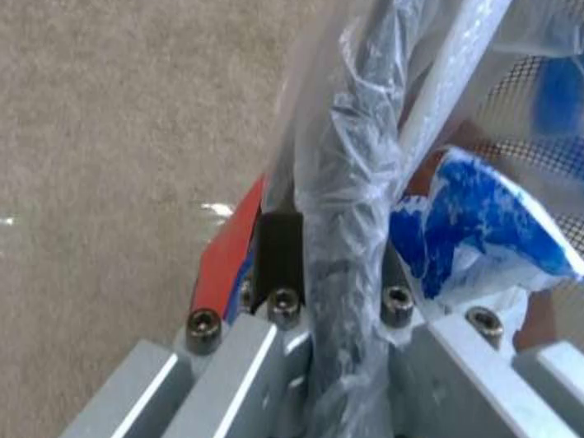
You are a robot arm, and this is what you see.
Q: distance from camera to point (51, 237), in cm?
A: about 39 cm
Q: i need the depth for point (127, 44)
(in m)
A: about 0.48 m
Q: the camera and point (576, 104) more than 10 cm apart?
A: yes
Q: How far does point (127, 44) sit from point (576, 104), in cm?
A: about 46 cm
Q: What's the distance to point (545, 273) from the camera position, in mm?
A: about 123 mm
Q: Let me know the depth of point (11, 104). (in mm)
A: about 409 mm
